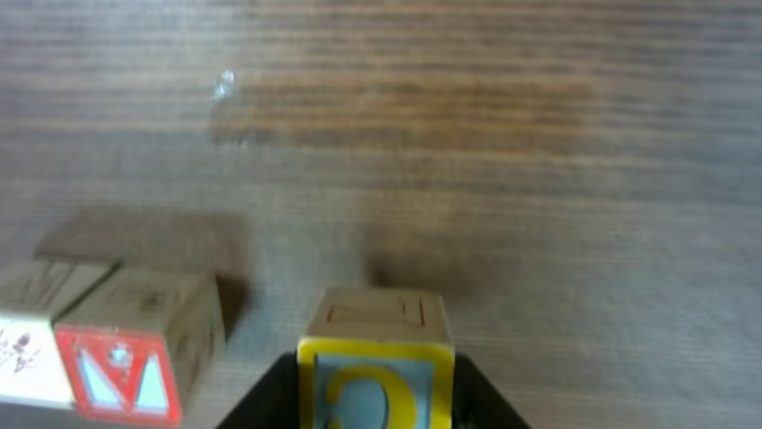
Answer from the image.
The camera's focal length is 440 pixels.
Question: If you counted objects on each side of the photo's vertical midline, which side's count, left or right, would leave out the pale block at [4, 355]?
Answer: Right.

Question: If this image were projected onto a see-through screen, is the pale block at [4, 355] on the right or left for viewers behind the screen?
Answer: Right.

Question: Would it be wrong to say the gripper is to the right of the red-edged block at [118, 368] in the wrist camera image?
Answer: No.

